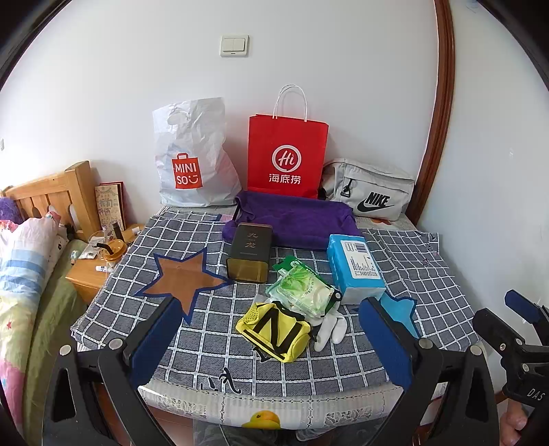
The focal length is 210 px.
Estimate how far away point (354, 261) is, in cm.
39.6
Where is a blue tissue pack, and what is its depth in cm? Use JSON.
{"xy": [353, 268], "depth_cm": 38.1}
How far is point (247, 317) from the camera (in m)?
0.303
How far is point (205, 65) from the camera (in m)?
0.487
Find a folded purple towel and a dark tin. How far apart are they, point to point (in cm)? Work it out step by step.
Folded purple towel: pixel (295, 220), depth: about 59.6 cm
Dark tin: pixel (249, 252), depth: about 38.7 cm
Difference across the image: about 13.5 cm
Depth difference = 59.6 - 38.7 = 20.9 cm
Distance = sqrt(difference across the image^2 + depth difference^2) = sqrt(13.5^2 + 20.9^2) = 24.9 cm
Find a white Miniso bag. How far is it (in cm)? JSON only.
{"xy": [192, 161], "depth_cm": 49.3}
